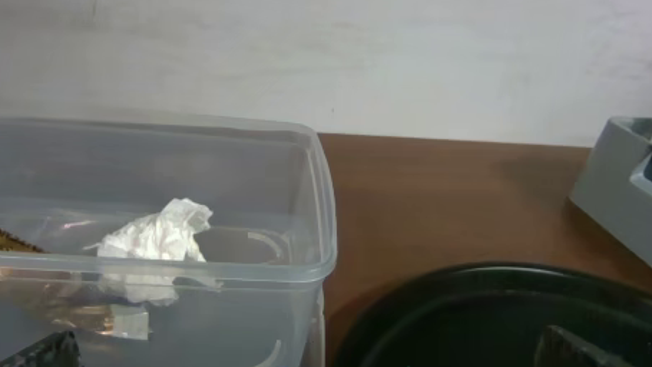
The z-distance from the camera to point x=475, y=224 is 48.6 centimetres.
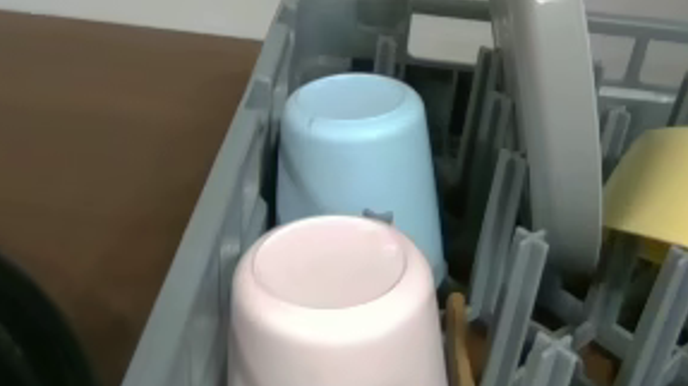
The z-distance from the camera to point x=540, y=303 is 37.0 centimetres.
